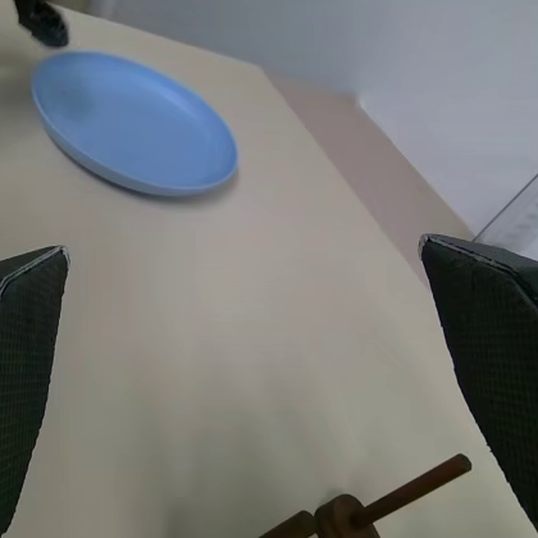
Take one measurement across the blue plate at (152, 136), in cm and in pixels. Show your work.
True span ~ 19.3 cm
Edge pixels: (33, 76), (230, 175)
Span in the image = sqrt((230 - 33)**2 + (175 - 76)**2) = 220 px
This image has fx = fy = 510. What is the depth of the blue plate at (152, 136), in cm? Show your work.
Distance from the camera = focal length * true span / span in the image = 510 * 19.3 / 220 = 44.7 cm
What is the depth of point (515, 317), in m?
0.07
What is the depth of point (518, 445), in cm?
7.1
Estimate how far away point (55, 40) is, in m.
0.41
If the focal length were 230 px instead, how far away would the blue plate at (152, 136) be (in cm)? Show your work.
Distance from the camera = focal length * true span / span in the image = 230 * 19.3 / 220 = 20.2 cm
